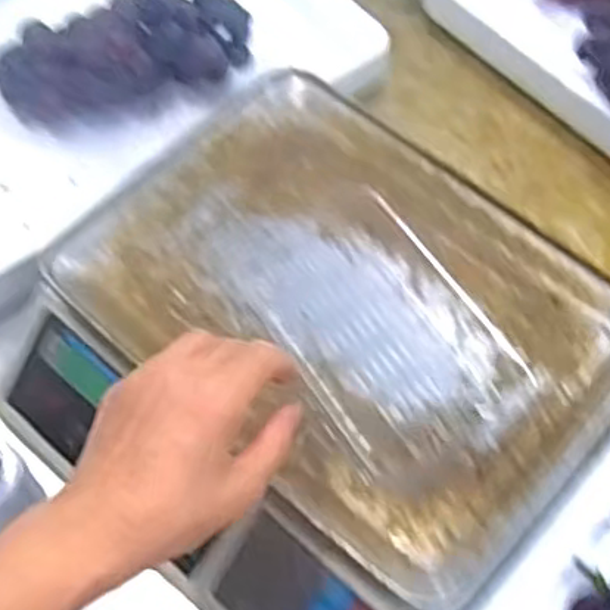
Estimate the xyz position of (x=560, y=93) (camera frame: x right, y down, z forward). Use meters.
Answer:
(0.226, -0.187, 0.774)

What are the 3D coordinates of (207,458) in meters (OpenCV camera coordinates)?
(-0.041, 0.065, 0.384)

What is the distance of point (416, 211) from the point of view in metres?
0.600

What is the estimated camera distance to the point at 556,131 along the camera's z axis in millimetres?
790

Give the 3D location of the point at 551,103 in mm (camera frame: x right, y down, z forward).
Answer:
(222, -181, 789)

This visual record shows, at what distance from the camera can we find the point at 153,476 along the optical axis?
1.232ft

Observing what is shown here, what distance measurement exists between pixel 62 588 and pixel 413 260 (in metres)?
0.311

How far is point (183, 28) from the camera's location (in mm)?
716

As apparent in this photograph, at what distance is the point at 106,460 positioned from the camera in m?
0.384

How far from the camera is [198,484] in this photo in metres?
0.382

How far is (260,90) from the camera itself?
645 millimetres

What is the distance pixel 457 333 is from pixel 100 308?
219 millimetres

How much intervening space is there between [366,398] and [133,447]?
0.185 m

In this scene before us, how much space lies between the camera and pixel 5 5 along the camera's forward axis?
84.5cm

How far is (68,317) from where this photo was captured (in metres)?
0.571

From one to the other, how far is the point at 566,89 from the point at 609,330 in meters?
0.297

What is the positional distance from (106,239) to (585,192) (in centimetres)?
40.6
